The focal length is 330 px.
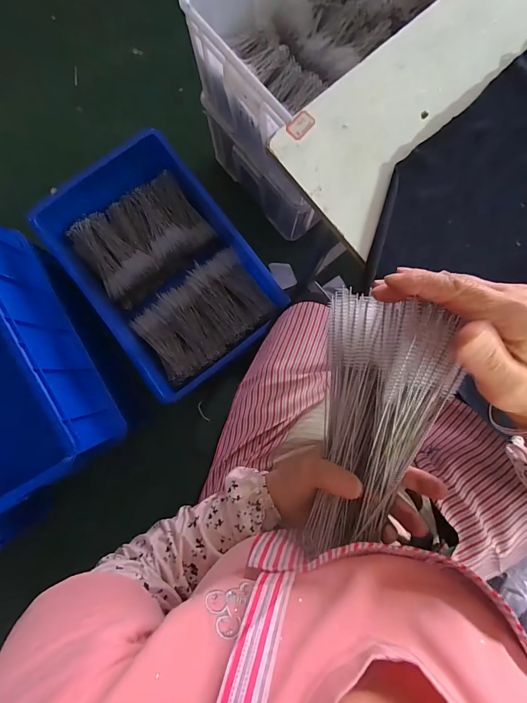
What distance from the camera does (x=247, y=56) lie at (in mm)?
738

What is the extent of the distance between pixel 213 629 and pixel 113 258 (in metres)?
0.936

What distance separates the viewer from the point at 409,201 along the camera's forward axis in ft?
1.355

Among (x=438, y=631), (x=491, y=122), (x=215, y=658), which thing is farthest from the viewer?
(x=491, y=122)

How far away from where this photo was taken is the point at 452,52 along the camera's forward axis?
42.8cm

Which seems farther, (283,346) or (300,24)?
(300,24)

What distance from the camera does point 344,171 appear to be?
0.422m

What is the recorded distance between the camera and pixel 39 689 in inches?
6.18

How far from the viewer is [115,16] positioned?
100.2 cm

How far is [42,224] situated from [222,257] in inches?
17.88

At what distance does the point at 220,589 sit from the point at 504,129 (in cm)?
58.3

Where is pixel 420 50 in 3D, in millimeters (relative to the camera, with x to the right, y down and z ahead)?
(201, -384, 425)

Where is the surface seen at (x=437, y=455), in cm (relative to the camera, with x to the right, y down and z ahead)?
(28.1, 16.7, 53.7)

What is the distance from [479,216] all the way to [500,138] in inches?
4.11

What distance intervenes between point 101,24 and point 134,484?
1509 millimetres

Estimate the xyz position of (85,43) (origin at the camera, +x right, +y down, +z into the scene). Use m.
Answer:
(-0.535, -0.925, 1.002)

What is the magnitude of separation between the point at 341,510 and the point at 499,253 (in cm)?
37.0

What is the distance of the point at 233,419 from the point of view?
54.5 cm

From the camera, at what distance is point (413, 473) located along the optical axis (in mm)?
285

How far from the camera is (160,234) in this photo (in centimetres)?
93.6

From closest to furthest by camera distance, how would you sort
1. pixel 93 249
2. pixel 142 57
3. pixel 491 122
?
pixel 491 122 < pixel 93 249 < pixel 142 57

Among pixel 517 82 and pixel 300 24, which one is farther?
pixel 300 24

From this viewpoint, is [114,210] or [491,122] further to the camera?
[114,210]
